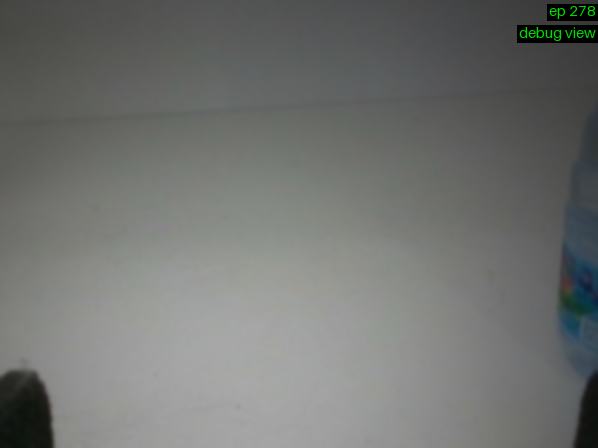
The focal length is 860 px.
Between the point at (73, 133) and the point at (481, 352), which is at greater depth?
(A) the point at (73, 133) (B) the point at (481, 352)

A

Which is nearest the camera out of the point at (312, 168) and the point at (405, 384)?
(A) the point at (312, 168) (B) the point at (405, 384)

B

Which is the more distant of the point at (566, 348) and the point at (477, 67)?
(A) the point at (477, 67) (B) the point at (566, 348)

A

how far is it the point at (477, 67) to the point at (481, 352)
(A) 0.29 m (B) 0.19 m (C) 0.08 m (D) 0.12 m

A

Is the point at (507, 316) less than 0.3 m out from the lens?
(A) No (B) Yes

A

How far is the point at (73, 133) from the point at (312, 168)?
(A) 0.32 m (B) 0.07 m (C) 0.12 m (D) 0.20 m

D

